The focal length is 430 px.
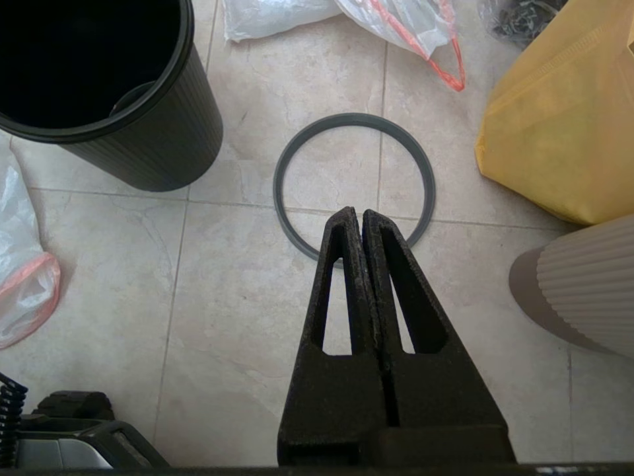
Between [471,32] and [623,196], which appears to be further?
[471,32]

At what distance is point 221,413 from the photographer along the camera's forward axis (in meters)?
0.623

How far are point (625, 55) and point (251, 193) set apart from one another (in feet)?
1.658

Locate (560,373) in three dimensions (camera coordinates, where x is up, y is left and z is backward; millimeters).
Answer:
(-206, -371, -623)

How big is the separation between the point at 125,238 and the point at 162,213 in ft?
0.230

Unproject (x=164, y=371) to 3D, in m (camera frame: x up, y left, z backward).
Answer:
(-0.201, 0.229, -0.635)

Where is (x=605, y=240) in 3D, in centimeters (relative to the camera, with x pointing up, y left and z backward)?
(-0.3, -31.9, -45.2)

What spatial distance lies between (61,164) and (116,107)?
130 mm

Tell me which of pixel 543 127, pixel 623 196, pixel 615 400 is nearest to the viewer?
pixel 623 196

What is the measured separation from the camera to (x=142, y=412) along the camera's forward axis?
0.626m

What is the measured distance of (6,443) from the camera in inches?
14.70

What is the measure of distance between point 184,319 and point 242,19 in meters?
0.490

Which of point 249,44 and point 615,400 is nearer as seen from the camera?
point 615,400

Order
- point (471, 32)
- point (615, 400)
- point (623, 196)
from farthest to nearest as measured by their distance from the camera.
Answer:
point (471, 32) > point (615, 400) > point (623, 196)

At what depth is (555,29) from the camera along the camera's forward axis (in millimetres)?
502

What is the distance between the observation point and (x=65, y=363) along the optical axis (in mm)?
640

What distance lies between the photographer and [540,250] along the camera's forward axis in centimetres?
57.4

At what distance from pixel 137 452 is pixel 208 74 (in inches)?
22.63

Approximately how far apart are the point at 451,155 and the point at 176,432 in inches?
23.76

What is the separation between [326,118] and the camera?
68.0 centimetres

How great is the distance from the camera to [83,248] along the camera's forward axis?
26.38 inches

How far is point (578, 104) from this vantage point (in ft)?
1.630

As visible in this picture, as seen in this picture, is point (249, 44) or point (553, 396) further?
point (249, 44)
